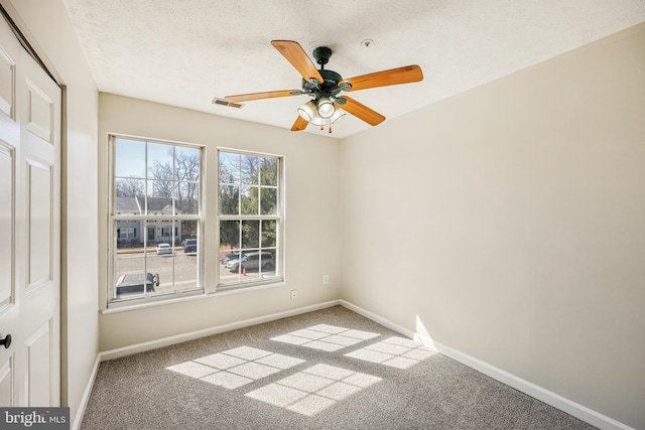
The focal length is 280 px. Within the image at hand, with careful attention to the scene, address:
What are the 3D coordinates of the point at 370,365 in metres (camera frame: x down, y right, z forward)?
(1.41, 0.45, 2.62)

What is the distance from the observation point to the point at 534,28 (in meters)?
1.75

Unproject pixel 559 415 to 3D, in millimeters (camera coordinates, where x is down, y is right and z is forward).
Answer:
(1421, 1681, 1973)

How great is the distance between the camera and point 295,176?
3822 millimetres

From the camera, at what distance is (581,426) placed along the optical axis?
1.87 meters

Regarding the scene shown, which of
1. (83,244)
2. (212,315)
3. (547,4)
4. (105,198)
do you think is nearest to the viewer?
(547,4)

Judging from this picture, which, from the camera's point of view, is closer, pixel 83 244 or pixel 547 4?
pixel 547 4

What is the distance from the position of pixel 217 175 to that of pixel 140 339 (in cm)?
188

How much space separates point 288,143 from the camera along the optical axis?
3750 millimetres

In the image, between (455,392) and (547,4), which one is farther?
(455,392)

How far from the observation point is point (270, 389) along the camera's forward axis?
2.26 meters

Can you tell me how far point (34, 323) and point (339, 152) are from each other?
365cm

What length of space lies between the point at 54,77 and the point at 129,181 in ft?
4.74

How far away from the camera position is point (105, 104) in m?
2.65

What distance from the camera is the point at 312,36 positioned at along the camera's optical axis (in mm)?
1826

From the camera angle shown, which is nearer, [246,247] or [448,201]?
[448,201]

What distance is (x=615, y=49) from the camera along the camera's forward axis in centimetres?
181

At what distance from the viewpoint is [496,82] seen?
2.38 metres

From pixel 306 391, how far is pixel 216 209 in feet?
6.90

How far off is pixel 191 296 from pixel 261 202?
1.37 meters

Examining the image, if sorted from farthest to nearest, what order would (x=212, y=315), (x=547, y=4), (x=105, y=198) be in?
(x=212, y=315)
(x=105, y=198)
(x=547, y=4)

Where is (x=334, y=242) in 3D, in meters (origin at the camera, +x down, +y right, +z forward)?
(0.41, 0.17, 4.20)

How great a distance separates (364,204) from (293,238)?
107cm
